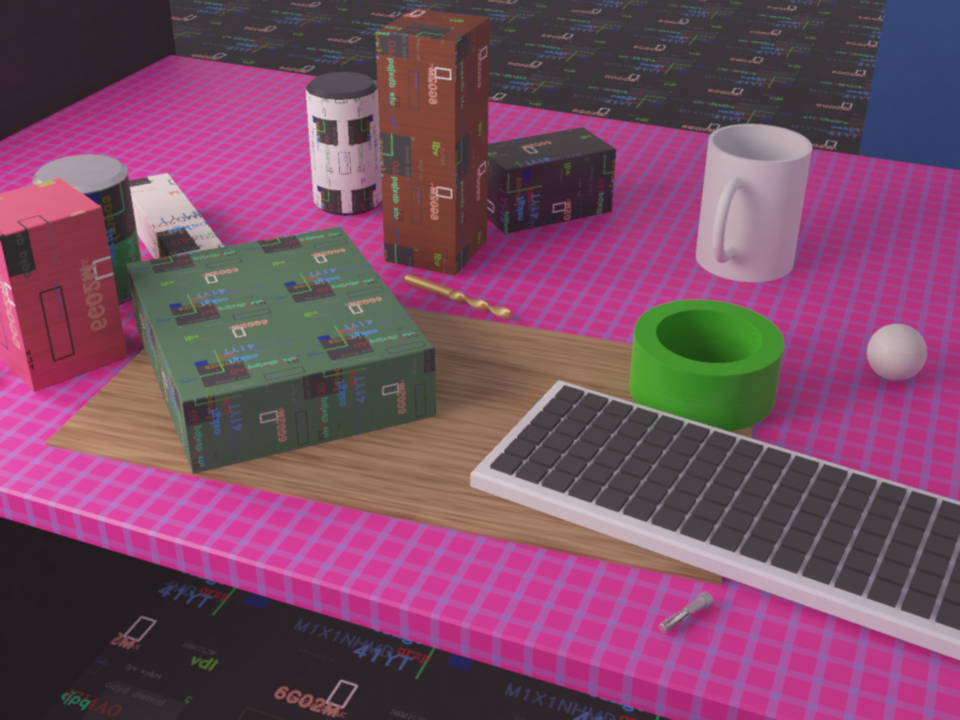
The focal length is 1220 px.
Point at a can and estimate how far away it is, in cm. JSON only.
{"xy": [344, 143], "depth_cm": 112.2}
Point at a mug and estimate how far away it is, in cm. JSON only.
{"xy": [752, 201], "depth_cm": 101.8}
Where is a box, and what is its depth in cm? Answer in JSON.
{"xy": [433, 138], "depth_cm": 100.2}
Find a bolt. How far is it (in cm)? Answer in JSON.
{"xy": [687, 612], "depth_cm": 70.0}
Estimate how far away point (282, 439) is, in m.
0.829
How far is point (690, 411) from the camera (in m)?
0.854
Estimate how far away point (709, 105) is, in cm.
358.9
